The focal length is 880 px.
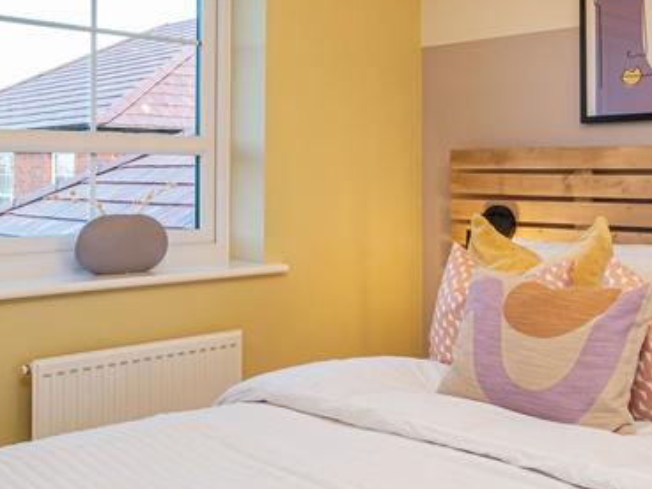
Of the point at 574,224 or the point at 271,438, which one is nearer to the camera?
the point at 271,438

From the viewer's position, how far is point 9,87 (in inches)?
108

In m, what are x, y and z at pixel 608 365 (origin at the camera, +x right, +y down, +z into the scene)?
(0.61, 0.26, 1.85)

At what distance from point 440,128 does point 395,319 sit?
791mm

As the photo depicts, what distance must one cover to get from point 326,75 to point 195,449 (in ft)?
5.80

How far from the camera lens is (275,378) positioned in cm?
229

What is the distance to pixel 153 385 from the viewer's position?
9.50ft

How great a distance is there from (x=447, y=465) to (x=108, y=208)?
169 cm

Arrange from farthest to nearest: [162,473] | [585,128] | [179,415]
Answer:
1. [585,128]
2. [179,415]
3. [162,473]

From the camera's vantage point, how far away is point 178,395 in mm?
2945

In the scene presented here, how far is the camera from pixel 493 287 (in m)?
2.10

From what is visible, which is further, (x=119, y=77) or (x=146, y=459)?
(x=119, y=77)

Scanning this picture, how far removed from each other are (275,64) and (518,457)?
1919 millimetres

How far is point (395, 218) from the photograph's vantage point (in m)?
3.57

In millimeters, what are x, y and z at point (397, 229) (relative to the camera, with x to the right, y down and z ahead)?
(302, -67, 3574)

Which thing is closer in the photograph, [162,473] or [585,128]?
[162,473]

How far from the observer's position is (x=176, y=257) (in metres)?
3.15

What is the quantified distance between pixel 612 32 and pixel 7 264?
2.03m

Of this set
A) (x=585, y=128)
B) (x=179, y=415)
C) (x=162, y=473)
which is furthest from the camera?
(x=585, y=128)

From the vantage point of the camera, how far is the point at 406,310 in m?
3.63

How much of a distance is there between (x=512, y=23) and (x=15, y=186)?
1.78m

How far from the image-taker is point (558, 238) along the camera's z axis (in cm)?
302

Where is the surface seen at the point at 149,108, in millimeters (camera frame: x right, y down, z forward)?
(-572, -463, 3057)
